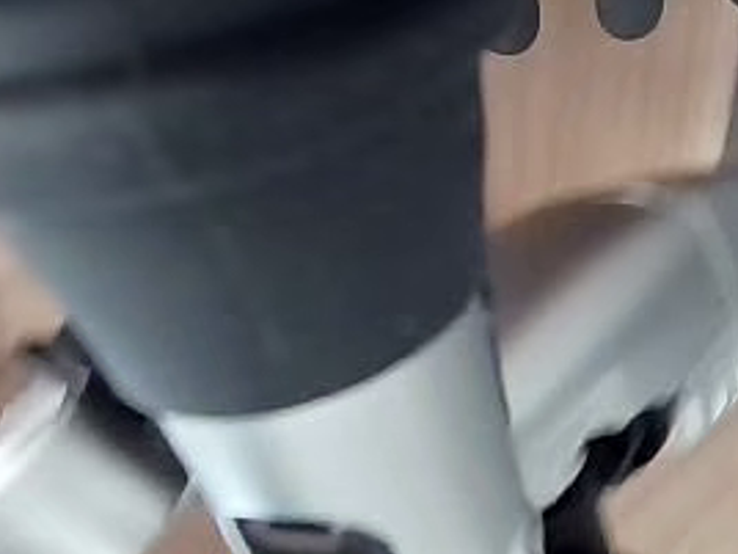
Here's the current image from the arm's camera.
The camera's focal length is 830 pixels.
Q: How far would I have to move to get from the surface at 158,183 to the surface at 475,128 in a straight line? [mm] No need to be exact.
A: Around 22 millimeters.
Q: The surface at 367,516 is how far from the camera? [mm] No need to be exact.
A: Around 69 millimeters.
Q: how far away is the surface at 475,128 from the camera in this shot
[mm] No need to be exact.
A: Around 60 millimeters.
Q: The surface at 48,351 — depth? [mm] No need to be exact.
A: Around 313 millimeters.
